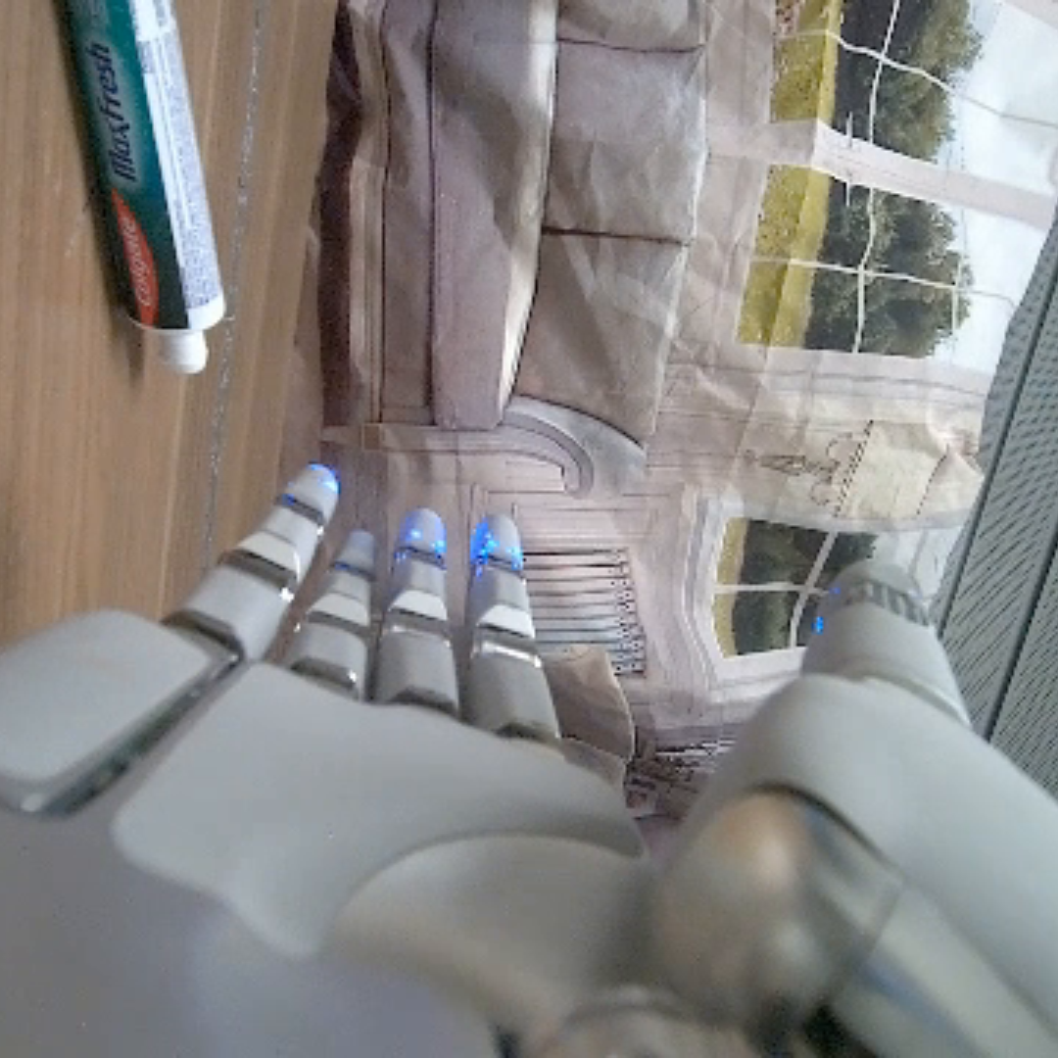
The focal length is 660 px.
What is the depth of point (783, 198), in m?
0.626
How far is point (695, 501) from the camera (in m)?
0.757
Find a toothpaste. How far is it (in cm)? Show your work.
Position in the image: (142, 163)
Edge pixels: (97, 193), (201, 174)
Size in pixels = √((201 - 97)² + (193 - 174)²) = 106 px
True size ≈ 3.5 cm
Depth = focal length × true size / size in pixels = 660 × 3.5 / 106 = 21.8 cm
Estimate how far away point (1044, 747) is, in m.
1.339
